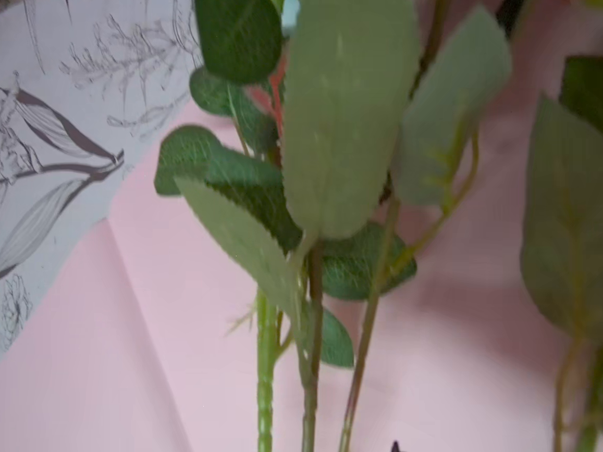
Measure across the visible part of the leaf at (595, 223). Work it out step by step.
True size ≈ 4.9 cm
Opposite edges: (586, 337), (602, 135)
Size in pixels = √((602 − 586)² + (337 − 135)²) = 203 px
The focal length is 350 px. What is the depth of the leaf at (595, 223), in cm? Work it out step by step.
Depth = focal length × true size / size in pixels = 350 × 4.9 / 203 = 8.4 cm
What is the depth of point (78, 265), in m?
0.26
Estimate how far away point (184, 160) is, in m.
0.14
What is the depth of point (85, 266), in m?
0.25
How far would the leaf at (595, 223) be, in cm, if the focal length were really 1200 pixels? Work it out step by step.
Depth = focal length × true size / size in pixels = 1200 × 4.9 / 203 = 29.0 cm
